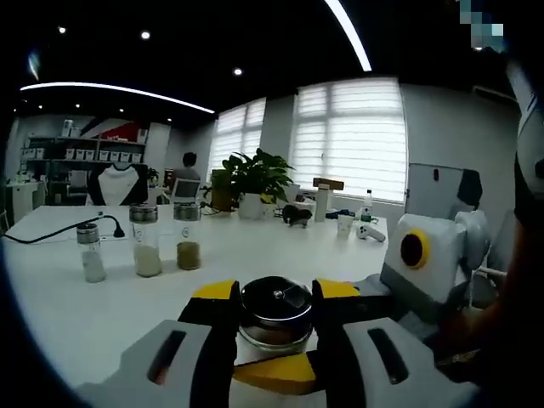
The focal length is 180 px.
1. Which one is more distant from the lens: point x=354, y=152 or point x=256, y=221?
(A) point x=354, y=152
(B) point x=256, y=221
A
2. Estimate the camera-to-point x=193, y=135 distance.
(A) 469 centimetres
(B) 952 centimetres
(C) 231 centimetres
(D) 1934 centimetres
A
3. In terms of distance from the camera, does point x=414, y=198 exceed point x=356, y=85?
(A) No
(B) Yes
A
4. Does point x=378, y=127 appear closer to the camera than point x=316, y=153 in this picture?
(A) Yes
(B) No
A
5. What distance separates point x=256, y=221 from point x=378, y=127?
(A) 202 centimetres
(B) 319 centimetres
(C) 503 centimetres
A
